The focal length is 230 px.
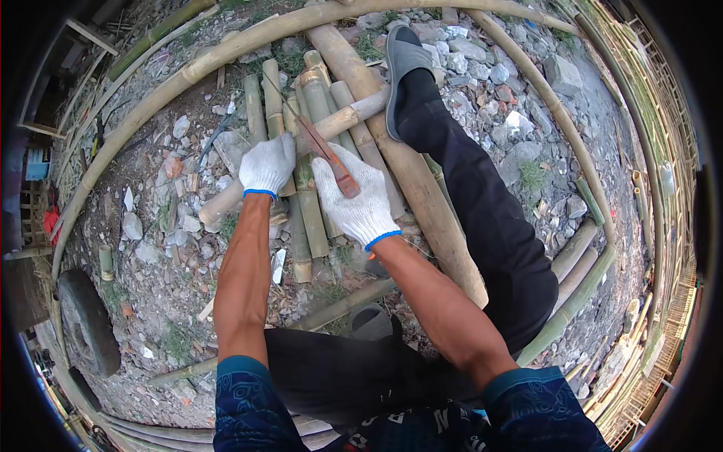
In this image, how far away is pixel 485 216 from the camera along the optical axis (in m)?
0.337

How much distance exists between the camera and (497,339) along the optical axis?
0.723ft

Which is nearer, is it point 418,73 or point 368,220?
point 368,220

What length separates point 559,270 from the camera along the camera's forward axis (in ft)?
1.742

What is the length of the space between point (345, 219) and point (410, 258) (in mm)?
98

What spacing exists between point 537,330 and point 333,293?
1.545 feet

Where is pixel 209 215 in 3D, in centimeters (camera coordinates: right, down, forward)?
(-30.8, -1.6, 40.9)

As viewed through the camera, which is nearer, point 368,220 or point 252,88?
point 368,220

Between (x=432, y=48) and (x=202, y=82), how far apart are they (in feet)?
2.461

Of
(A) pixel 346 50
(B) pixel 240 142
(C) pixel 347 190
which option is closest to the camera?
(C) pixel 347 190

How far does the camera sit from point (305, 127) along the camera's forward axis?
32.3 cm

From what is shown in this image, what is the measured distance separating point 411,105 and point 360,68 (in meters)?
0.191

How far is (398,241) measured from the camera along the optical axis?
1.012 ft

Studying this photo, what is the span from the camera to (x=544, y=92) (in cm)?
49.6

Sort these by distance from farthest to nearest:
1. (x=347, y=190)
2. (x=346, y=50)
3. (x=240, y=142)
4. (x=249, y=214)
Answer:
(x=240, y=142), (x=346, y=50), (x=249, y=214), (x=347, y=190)

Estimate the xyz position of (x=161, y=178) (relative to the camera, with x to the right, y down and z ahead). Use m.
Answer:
(-0.623, -0.141, 0.524)

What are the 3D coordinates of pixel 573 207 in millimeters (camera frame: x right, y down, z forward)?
(750, -54, 541)

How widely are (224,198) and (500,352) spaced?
52.8cm

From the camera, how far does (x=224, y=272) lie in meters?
0.276

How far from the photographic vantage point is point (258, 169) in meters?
0.379

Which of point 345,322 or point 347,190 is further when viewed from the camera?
point 345,322

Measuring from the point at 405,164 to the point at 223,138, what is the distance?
48.5cm

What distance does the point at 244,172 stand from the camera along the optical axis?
1.276ft
